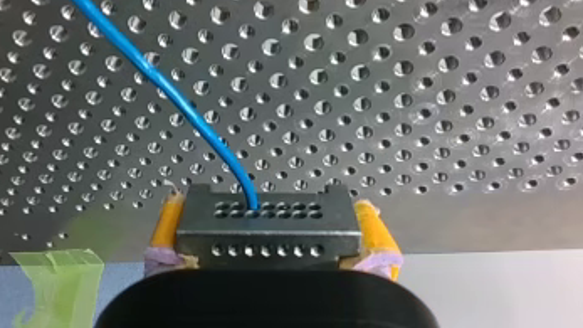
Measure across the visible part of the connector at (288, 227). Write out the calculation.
True size ≈ 4.1 cm
Opposite edges: (177, 225), (360, 229)
Apparent size = √((360 − 177)² + (229 − 225)²) = 183 px
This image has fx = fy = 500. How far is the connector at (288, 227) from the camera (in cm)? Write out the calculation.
Depth = focal length × true size / apparent size = 500 × 4.1 / 183 = 11.2 cm
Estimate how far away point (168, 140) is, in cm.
29.0
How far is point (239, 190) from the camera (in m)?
0.315
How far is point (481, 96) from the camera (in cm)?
25.0
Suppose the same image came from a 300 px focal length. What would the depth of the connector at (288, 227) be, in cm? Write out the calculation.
Depth = focal length × true size / apparent size = 300 × 4.1 / 183 = 6.7 cm
